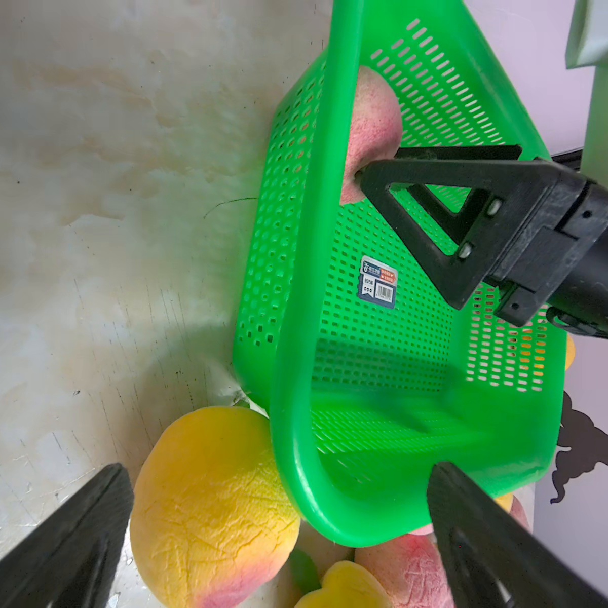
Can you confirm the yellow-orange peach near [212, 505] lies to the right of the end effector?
No.
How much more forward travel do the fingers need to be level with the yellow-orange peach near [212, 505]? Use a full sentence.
The approach-axis offset between the TCP and the yellow-orange peach near [212, 505] is 1.9 centimetres.
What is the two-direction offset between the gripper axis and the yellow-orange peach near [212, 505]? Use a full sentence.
In the gripper frame, pointing the fingers straight at the yellow-orange peach near [212, 505] calls for a shift of 2.4 centimetres to the left and 3.8 centimetres down.
